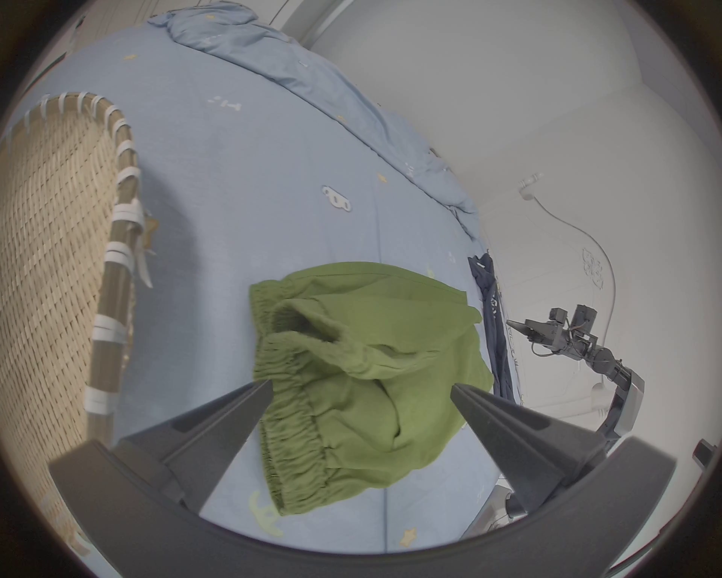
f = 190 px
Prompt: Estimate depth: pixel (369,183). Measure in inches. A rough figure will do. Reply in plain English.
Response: The scene depth at pixel (369,183) is 14 inches.

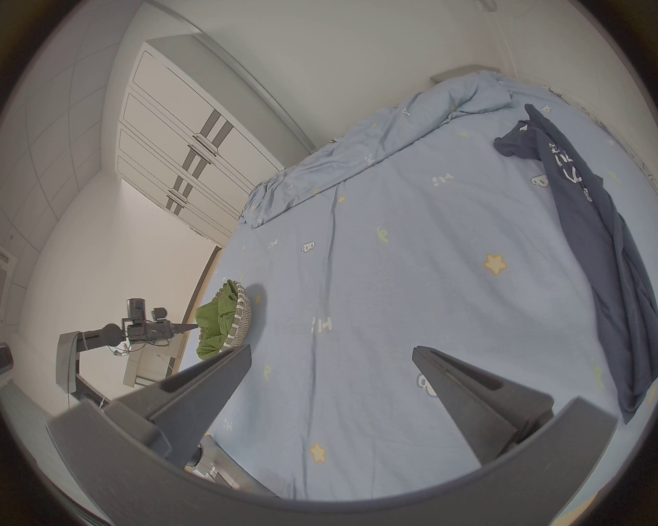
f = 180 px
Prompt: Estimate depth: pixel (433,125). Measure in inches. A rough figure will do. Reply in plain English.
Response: The scene depth at pixel (433,125) is 18 inches.

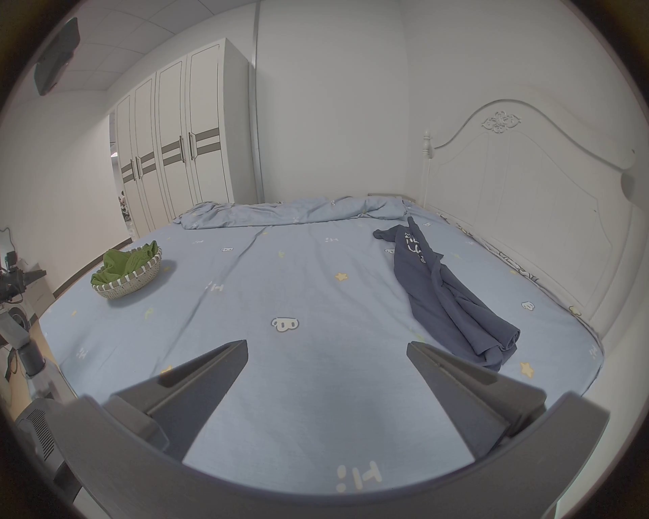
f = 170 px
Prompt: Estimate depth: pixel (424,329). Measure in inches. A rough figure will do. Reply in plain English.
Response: The scene depth at pixel (424,329) is 11 inches.

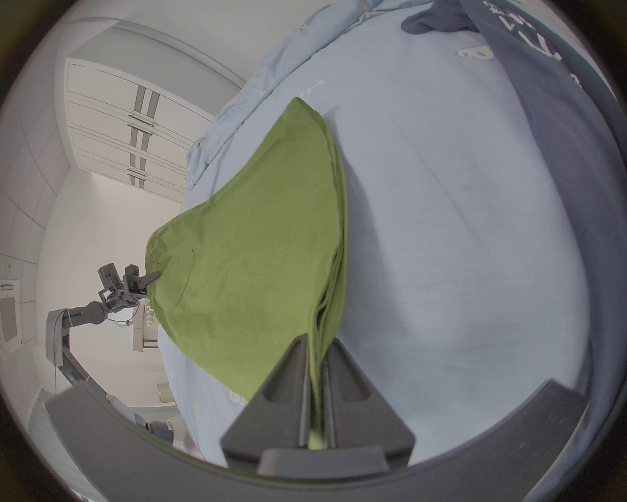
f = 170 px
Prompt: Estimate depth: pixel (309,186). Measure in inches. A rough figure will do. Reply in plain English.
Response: The scene depth at pixel (309,186) is 5 inches.

